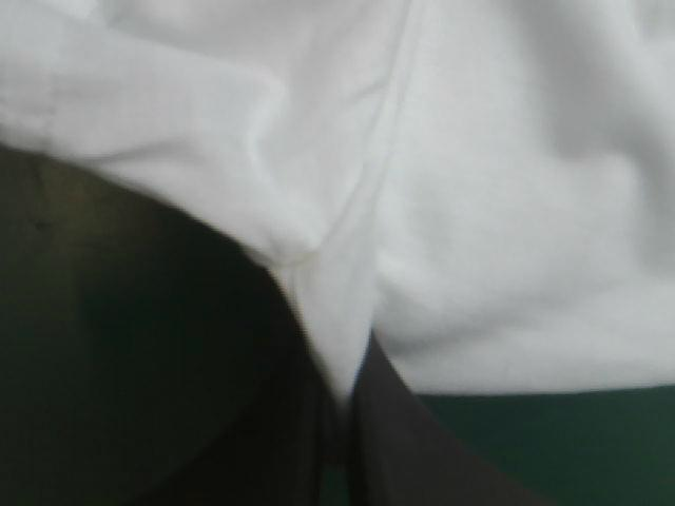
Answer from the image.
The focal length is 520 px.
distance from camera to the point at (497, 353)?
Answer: 12.3 centimeters
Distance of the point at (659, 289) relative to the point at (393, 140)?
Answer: 7.4 centimeters
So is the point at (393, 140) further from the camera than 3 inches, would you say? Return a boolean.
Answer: true
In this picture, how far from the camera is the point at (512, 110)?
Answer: 11.5 centimeters
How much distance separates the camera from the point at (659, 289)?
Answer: 12.5 centimeters
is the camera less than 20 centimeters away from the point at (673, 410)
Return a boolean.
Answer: true
